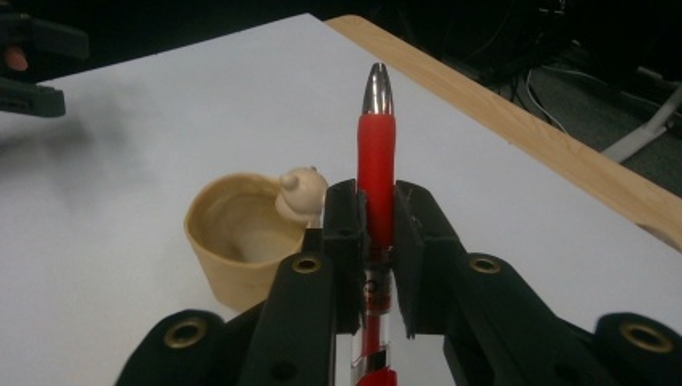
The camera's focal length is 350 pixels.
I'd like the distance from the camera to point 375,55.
0.53 m
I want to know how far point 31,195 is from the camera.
0.31 m
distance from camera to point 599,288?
0.26 m
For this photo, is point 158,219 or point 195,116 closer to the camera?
Point 158,219
